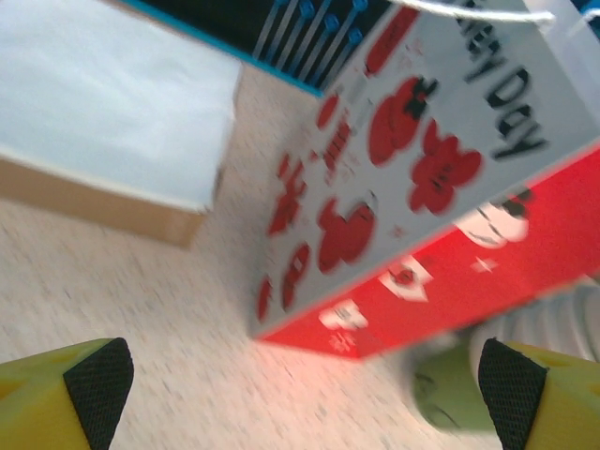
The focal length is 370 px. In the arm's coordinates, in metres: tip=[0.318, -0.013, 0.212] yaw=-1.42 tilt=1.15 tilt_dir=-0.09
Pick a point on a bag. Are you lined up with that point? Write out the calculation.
Bag: at (412, 179)
Where the gripper would land if lowered straight down: (163, 432)
Gap right in the picture ~ 0.067 m
Gap up in the picture ~ 0.099 m
Picture right, in the arm's axes = (cos(yaw), sin(yaw)) = (cos(-1.42), sin(-1.42)) = (0.150, -0.989)
Picture up, in the arm's axes = (-sin(yaw), cos(yaw)) = (0.989, 0.150)
Move = gap right * picture right + gap up * picture up = 0.067 * (0.150, -0.989) + 0.099 * (0.989, 0.150) = (0.108, -0.051) m
New position = tip + move = (0.318, -0.013) + (0.108, -0.051) = (0.426, -0.064) m
Distance to move = sqrt(0.108**2 + (-0.051)**2) = 0.119 m
Lined up (within 0.02 m)? 0.119 >= 0.02, so no
